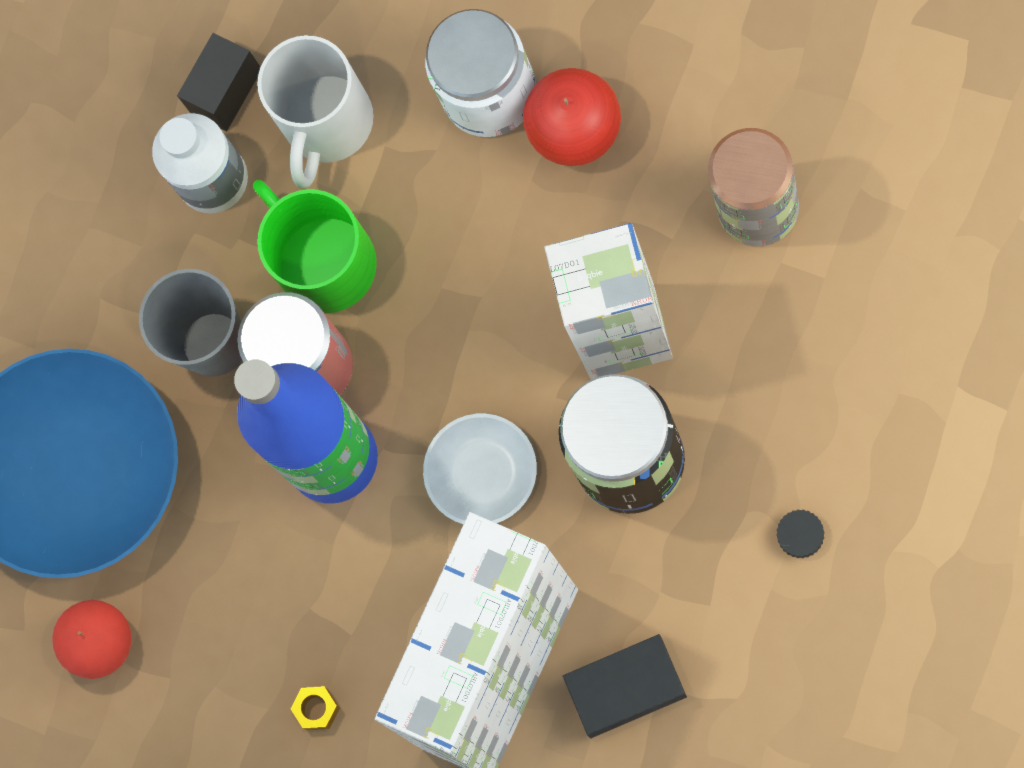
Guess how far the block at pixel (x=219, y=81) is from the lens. about 2.61 m
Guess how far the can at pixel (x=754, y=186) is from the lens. about 2.45 m
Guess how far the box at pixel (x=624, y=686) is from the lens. about 2.48 m
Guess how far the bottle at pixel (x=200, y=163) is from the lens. about 2.54 m
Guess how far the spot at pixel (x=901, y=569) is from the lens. about 2.50 m
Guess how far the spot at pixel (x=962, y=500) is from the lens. about 2.50 m
